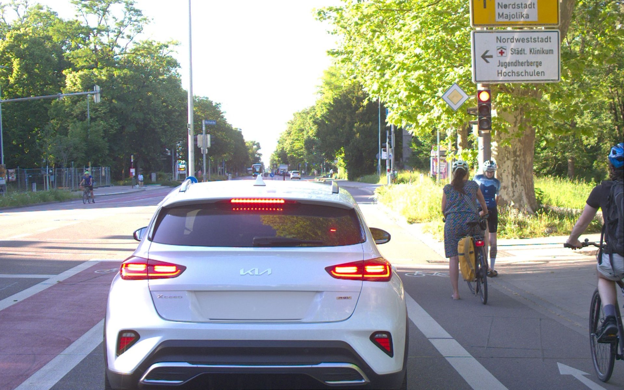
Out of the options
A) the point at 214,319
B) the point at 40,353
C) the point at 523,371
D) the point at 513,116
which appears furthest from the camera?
the point at 513,116

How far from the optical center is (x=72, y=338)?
10456 mm

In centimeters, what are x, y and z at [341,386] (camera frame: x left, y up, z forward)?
(-17, -106, 609)

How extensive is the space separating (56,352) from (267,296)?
13.1ft

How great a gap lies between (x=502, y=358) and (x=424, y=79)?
14655 millimetres

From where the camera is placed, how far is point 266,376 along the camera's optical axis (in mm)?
6010

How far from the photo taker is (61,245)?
22763 millimetres

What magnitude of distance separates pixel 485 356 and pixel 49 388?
12.4ft

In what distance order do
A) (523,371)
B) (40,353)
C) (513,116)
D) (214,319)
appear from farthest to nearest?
(513,116)
(40,353)
(523,371)
(214,319)

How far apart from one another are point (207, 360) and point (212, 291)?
0.41 metres

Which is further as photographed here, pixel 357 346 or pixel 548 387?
pixel 548 387

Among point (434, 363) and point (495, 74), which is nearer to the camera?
point (434, 363)

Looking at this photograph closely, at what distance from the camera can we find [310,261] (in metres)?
6.13

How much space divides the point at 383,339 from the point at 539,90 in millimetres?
20256

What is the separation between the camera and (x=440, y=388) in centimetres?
820

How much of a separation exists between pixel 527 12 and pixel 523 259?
5.59 m

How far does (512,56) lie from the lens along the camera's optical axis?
72.7 feet

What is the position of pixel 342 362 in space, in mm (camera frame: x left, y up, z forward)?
(-175, -930, 6076)

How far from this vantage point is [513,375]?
8.74 meters

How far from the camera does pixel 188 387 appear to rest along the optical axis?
6.10 m

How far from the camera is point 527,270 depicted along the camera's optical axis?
17.3 m

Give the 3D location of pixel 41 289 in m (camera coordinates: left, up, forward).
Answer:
(3.52, -1.28, 14.58)
